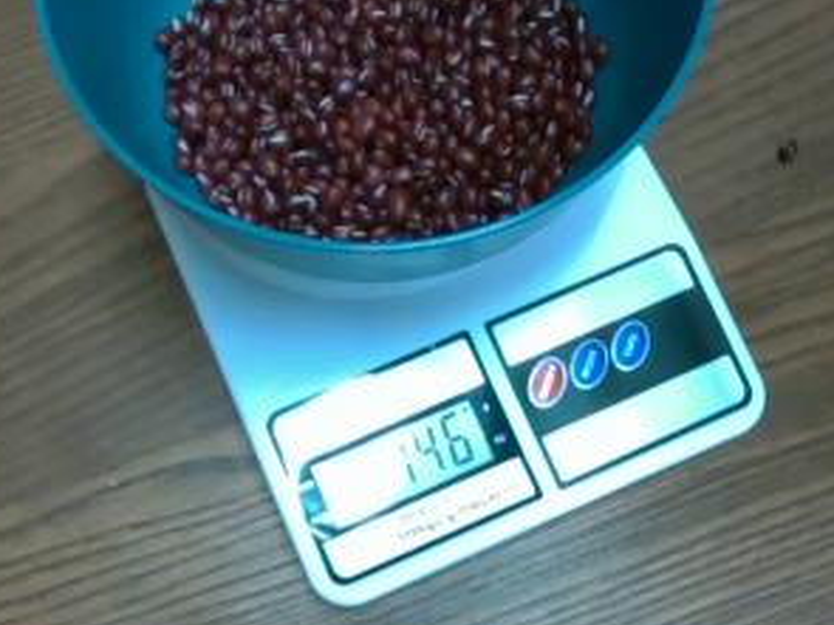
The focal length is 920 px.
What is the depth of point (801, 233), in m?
0.31
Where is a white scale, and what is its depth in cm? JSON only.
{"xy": [465, 397], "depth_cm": 28.1}
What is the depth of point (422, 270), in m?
0.24
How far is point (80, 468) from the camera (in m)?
0.30
